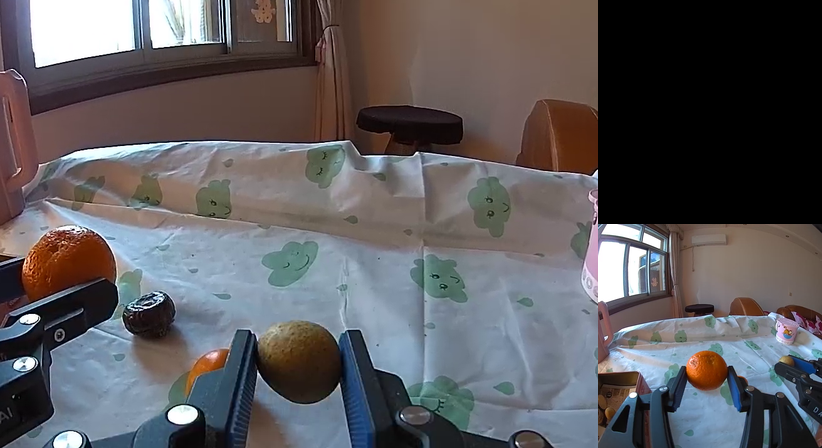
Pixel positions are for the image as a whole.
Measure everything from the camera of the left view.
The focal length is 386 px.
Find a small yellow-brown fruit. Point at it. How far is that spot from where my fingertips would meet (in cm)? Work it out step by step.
Where the fingertips would meet: at (297, 346), depth ≈ 12.9 cm
Small yellow-brown fruit: at (299, 361), depth ≈ 10.6 cm
Forward = object depth - fingertip depth = 10.6 - 12.9 = -2.3 cm
Right of the fingertips ≈ 0.1 cm
Down from the fingertips ≈ -0.2 cm
Straight-line distance = sqrt(forward^2 + right^2 + down^2) = sqrt((-2.3)^2 + 0.1^2 + (-0.2)^2) = 2.3 cm
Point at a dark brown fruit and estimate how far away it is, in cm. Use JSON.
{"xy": [150, 314], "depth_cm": 23.5}
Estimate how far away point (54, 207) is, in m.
0.44
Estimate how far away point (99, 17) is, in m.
1.18
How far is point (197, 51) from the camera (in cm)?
160.9
